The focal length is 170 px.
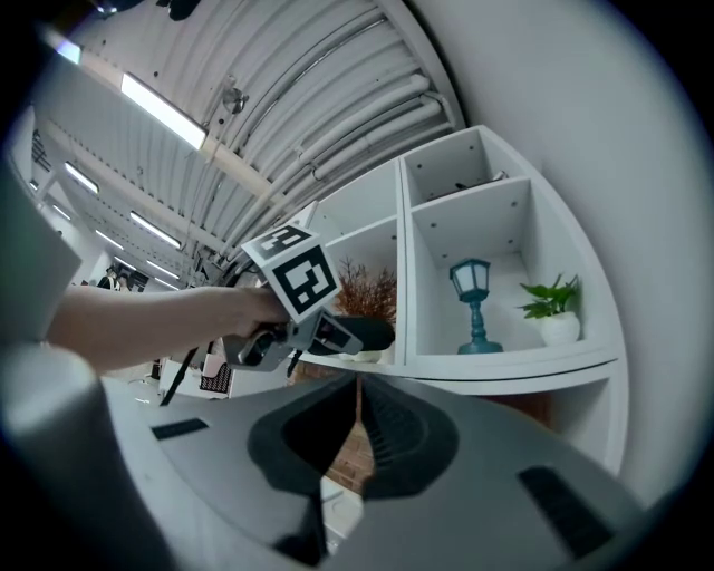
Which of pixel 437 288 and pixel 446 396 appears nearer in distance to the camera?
pixel 446 396

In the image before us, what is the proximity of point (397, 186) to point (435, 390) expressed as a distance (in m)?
0.478

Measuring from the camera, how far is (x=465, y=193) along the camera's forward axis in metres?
0.273

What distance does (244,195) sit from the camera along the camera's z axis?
69.32 inches

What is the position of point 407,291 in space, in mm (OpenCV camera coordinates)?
(83, 7, 272)

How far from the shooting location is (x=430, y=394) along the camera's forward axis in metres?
0.068

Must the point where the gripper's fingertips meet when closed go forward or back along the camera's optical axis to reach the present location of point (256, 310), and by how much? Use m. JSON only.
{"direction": "forward", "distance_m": 0.047}

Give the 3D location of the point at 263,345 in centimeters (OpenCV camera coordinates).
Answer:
(-10.7, 6.6, 17.3)

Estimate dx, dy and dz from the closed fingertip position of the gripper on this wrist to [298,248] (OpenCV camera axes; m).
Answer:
(-0.046, -0.089, 0.039)

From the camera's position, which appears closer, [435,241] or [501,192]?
[501,192]

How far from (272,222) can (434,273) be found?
6.223 feet

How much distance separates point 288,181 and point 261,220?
67.0cm

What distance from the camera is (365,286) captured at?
0.417m

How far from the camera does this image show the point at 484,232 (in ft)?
1.116

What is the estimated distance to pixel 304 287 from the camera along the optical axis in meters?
0.155

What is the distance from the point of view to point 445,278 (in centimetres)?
46.8

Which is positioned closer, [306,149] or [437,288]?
[437,288]

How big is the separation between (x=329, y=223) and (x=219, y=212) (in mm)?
2474

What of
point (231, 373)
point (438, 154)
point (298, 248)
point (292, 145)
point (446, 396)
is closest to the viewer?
point (446, 396)

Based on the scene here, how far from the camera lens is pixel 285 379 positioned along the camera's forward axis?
0.715m

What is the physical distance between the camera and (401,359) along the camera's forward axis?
0.229m

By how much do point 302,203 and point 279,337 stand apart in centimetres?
159.7

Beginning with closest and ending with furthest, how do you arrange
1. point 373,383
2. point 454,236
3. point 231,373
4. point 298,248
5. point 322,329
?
point 373,383, point 298,248, point 322,329, point 454,236, point 231,373

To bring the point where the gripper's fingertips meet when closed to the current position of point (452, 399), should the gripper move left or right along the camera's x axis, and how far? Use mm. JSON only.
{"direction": "right", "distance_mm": 49}

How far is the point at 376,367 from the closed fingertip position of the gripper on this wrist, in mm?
160

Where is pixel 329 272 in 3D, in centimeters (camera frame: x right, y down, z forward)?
(-2.8, -1.5, 17.0)

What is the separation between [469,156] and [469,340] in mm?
572
